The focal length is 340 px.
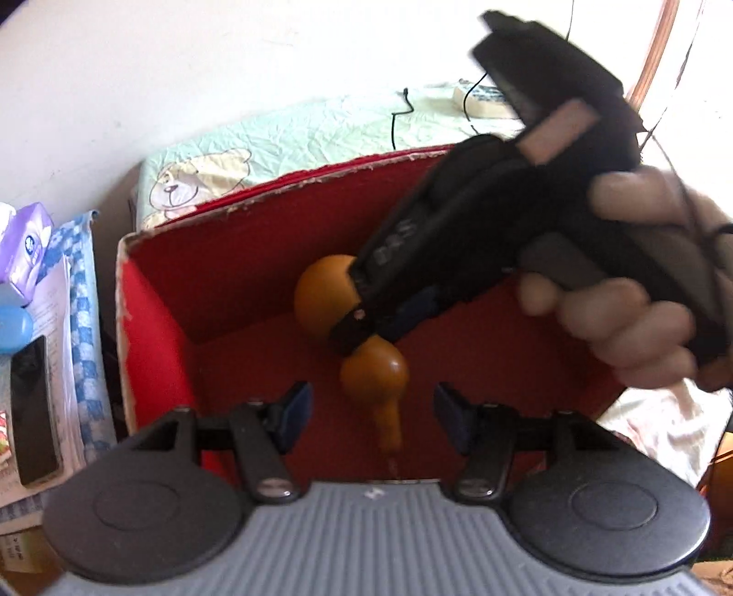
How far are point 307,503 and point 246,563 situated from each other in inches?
0.72

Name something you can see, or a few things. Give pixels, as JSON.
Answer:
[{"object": "purple tissue pack", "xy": [28, 248]}, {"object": "dark phone", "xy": [35, 408]}, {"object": "red box", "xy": [151, 321]}, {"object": "blue checked cloth", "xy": [83, 321]}]

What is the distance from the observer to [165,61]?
31.5cm

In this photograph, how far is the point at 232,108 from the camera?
1.443 ft

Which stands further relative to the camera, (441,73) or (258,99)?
(441,73)

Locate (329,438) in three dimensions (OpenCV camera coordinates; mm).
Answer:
(-30, 82, 196)

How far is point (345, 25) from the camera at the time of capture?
0.406 meters

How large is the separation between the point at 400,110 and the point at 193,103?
0.336 m

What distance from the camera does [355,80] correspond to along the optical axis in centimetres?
50.5

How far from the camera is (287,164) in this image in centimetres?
39.5

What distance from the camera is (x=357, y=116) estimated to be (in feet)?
1.578

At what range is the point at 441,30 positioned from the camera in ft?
1.556

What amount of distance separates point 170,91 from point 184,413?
0.505m

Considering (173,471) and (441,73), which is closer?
(173,471)

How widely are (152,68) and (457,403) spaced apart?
542 millimetres

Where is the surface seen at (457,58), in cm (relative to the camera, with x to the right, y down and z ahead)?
(16.2, -49.5, 54.3)

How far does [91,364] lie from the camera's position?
0.817ft

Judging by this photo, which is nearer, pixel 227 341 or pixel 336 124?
pixel 227 341
